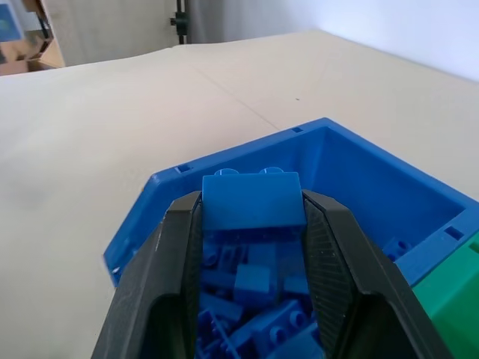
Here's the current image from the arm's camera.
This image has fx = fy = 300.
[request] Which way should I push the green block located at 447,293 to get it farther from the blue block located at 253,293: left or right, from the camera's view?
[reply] right
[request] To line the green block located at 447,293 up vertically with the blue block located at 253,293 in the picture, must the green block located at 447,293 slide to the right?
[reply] no
